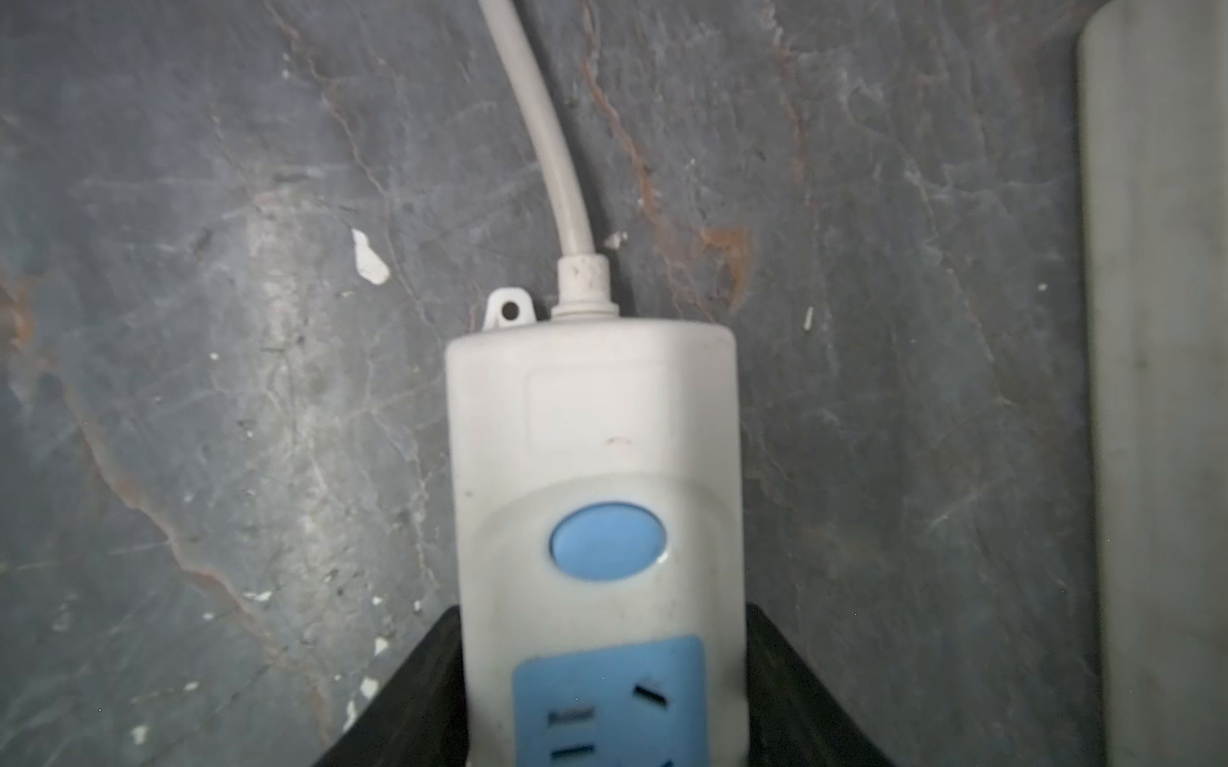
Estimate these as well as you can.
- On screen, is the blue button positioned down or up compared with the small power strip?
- down
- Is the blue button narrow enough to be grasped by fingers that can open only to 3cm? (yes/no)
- yes
